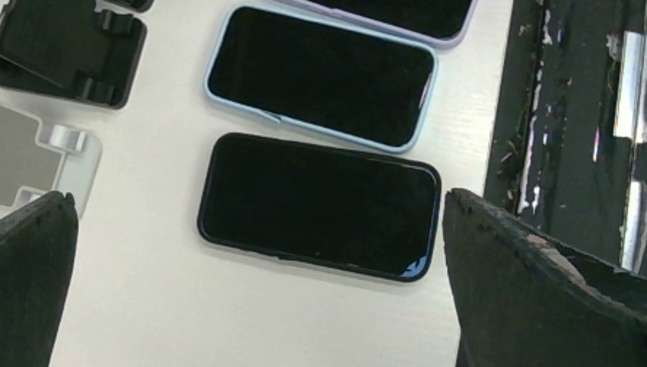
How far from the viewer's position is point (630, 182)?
395 millimetres

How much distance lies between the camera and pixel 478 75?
16.46 inches

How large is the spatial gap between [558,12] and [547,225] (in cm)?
14.0

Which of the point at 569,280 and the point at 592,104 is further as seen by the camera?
the point at 592,104

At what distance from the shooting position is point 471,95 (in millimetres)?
416

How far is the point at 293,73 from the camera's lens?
422 millimetres

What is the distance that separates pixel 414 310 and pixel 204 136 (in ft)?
0.587

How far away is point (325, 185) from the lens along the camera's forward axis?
409mm

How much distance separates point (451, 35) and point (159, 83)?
20.5 centimetres

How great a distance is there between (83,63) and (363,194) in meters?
0.210

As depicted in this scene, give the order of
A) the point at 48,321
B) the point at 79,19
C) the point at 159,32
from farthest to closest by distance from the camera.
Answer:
the point at 159,32 → the point at 79,19 → the point at 48,321

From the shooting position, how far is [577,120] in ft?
1.330

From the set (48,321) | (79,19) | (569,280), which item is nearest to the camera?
(569,280)

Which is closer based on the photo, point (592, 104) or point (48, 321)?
point (48, 321)

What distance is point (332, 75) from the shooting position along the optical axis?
0.418 meters

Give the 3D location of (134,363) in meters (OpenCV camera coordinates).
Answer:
(-0.124, 0.117, 0.414)

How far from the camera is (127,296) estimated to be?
0.421m

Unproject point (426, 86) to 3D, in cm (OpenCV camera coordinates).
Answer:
(6.5, -6.3, 41.0)

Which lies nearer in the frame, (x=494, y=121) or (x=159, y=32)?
(x=494, y=121)

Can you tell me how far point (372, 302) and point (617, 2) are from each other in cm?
24.9

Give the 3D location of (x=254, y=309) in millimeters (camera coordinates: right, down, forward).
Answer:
(-45, 80, 410)

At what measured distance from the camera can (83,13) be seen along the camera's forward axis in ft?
1.338

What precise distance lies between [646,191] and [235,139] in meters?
0.254
